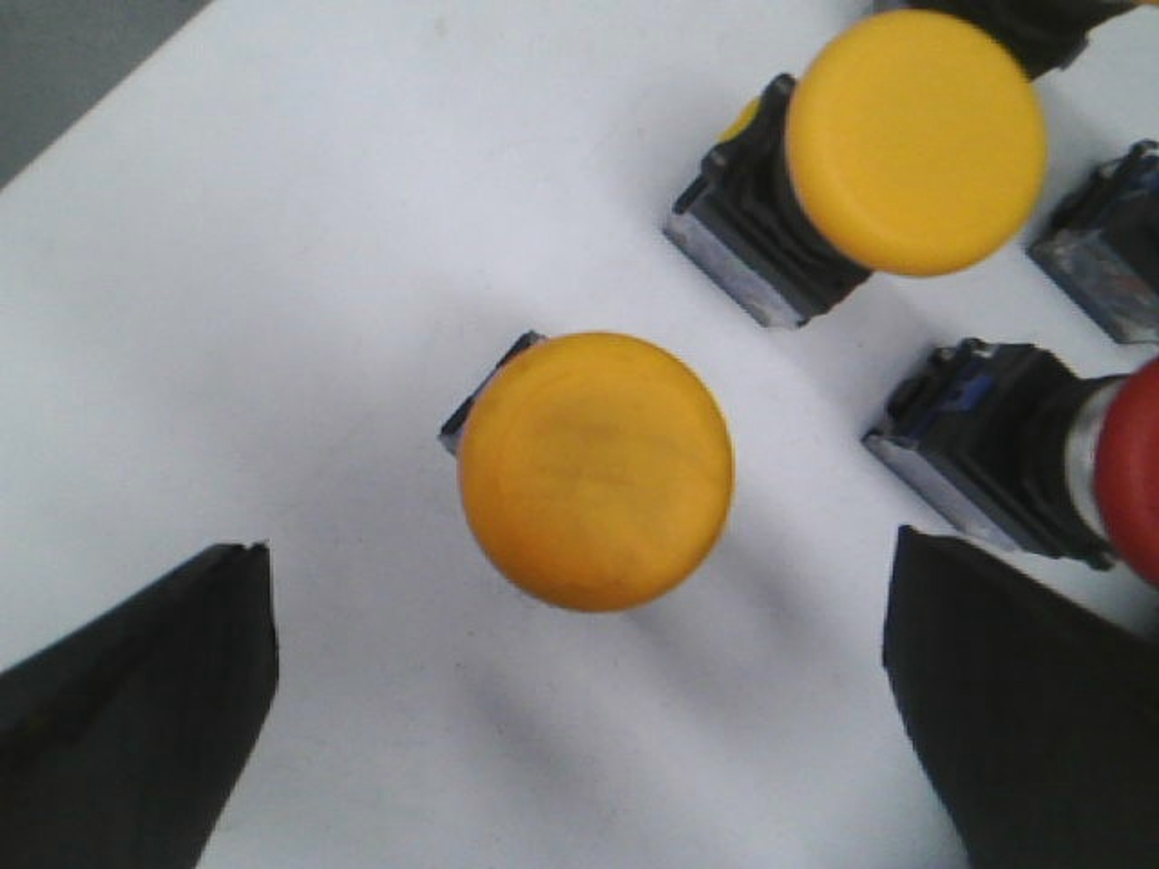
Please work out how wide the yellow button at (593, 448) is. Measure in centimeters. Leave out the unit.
3.7
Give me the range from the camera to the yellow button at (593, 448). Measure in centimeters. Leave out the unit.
12.0
